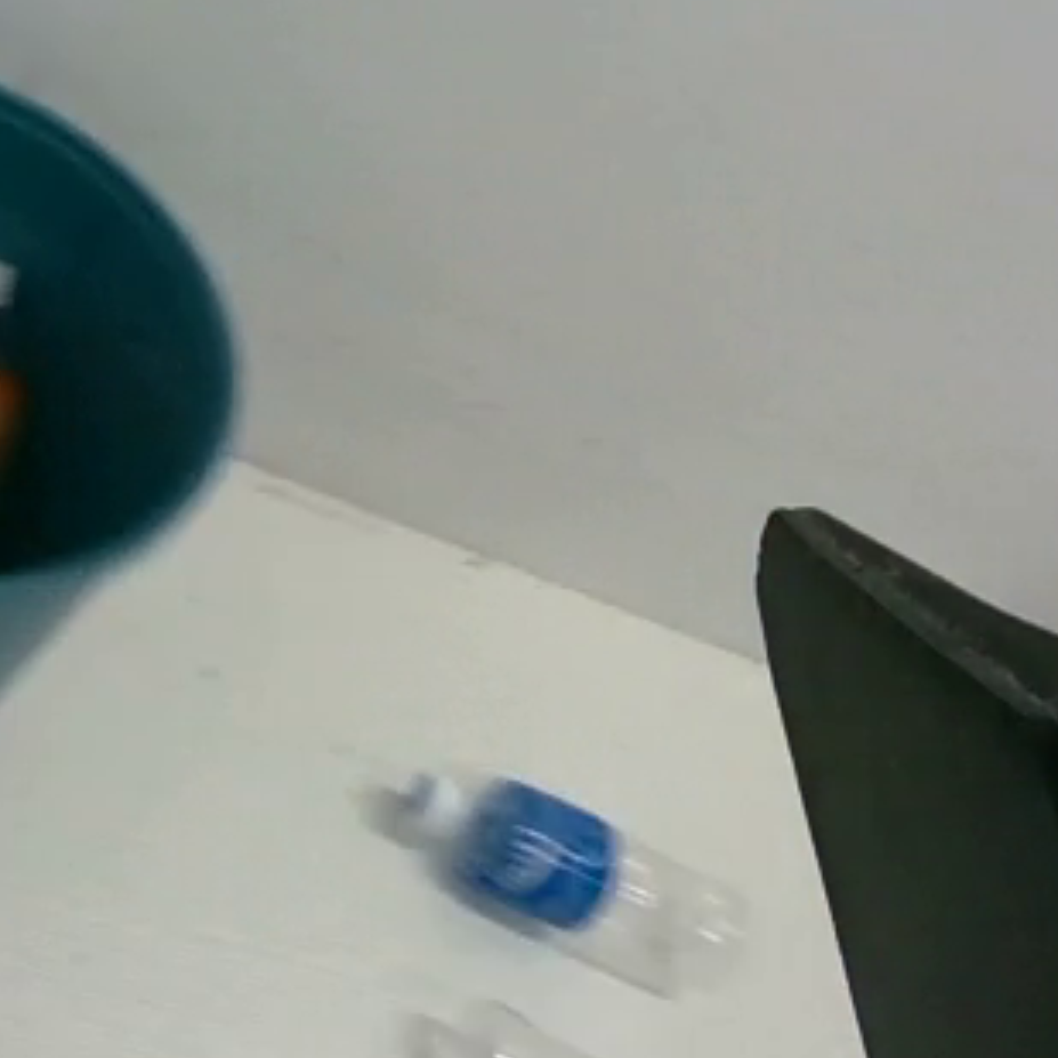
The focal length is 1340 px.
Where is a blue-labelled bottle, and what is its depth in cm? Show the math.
Position in the image: (522, 850)
Opposite edges: (536, 930), (597, 815)
Size in pixels = √((597 − 536)² + (930 − 815)²) = 130 px
Physical size ≈ 7.0 cm
Depth = focal length × physical size ÷ size in pixels = 1340 × 7.0 ÷ 130 = 72.2 cm
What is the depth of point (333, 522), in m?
0.852
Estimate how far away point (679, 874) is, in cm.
82.4
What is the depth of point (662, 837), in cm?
83.8
